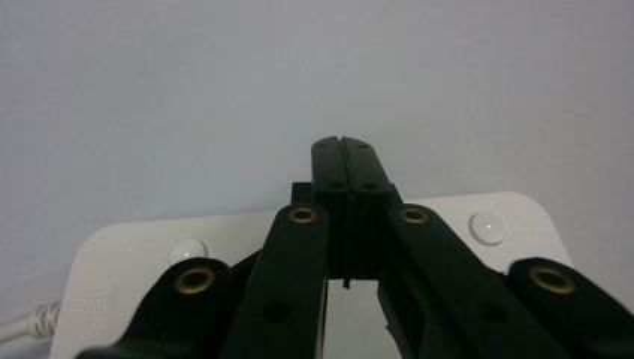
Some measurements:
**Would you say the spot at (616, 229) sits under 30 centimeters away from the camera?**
yes

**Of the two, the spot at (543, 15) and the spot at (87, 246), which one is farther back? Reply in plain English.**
Of the spot at (543, 15) and the spot at (87, 246), the camera is farther from the spot at (543, 15).

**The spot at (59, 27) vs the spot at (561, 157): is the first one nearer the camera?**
no

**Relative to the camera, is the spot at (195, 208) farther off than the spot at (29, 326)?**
yes

